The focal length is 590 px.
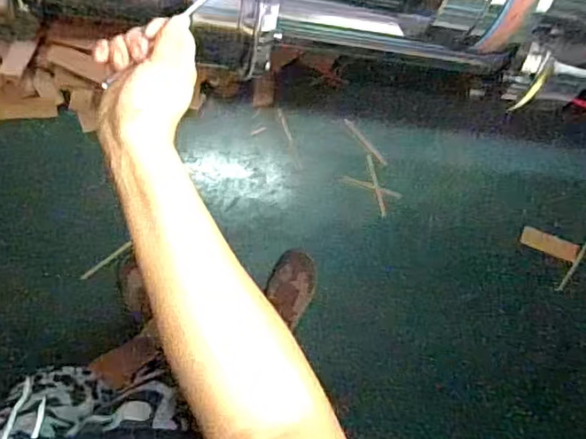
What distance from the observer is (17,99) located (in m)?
1.219

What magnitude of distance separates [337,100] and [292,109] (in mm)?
103

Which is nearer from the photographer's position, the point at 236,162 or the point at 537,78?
the point at 537,78

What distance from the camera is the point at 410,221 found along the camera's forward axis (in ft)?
4.546

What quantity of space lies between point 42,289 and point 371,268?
0.762 m

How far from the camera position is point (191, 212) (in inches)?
16.44

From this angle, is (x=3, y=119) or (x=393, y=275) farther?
(x=393, y=275)

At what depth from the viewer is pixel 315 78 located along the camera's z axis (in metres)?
1.304

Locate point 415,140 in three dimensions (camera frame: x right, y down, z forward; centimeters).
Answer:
(27.3, -17.7, 132.9)

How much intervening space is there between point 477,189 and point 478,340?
1.761ft

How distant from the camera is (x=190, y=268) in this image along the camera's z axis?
1.308ft

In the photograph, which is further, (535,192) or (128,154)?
(535,192)

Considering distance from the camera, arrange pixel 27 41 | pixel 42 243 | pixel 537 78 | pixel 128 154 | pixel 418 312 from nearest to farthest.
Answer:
pixel 128 154 → pixel 537 78 → pixel 27 41 → pixel 42 243 → pixel 418 312

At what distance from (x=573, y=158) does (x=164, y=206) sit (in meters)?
1.043

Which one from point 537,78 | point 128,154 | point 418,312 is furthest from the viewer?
point 418,312

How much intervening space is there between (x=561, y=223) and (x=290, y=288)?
582 millimetres

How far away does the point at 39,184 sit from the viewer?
128.3 cm

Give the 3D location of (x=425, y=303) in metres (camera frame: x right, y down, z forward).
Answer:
(0.322, 0.204, 1.458)

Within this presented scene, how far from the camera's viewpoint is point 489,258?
1.354m

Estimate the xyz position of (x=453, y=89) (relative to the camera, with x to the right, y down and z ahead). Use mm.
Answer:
(337, -274, 1245)

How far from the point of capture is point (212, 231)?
1.385 ft

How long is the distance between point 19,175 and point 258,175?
52.6 cm

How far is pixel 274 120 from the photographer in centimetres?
132.5
